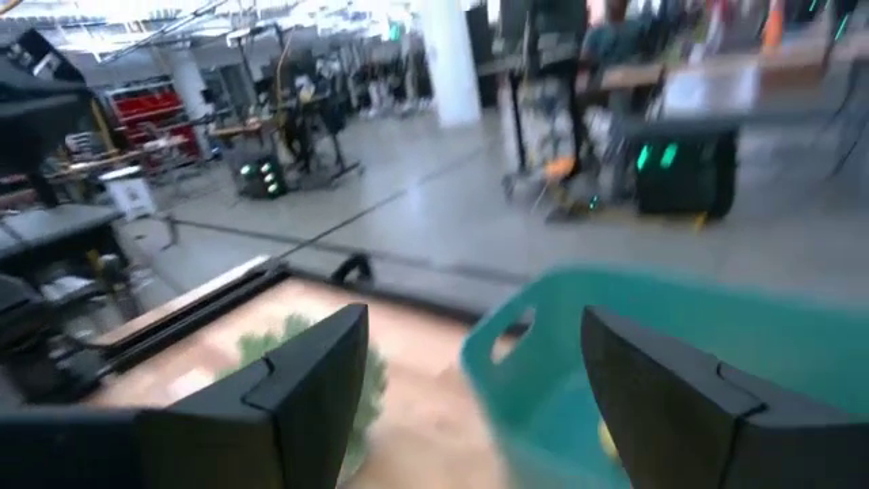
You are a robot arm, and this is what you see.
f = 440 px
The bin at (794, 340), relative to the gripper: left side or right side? Right, judging by the image.
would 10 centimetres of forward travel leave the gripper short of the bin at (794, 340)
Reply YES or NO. YES
